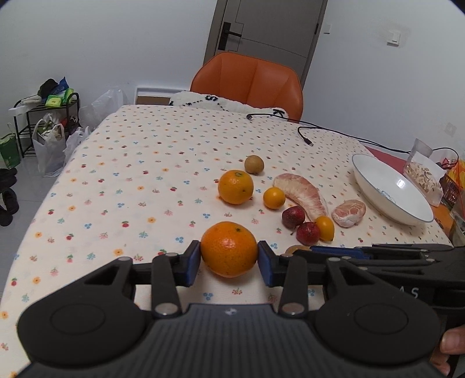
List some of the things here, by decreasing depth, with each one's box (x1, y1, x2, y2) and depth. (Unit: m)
white plastic bag: [79, 87, 124, 132], 1.227 m
white plastic bag: [32, 119, 66, 177], 1.112 m
white plastic bag: [63, 126, 90, 165], 1.089 m
orange leather chair: [190, 52, 303, 120], 0.866 m
white bowl: [352, 154, 434, 225], 0.367 m
peeled pomelo segment: [273, 173, 328, 221], 0.270 m
peeled pomelo segment: [332, 199, 366, 228], 0.244 m

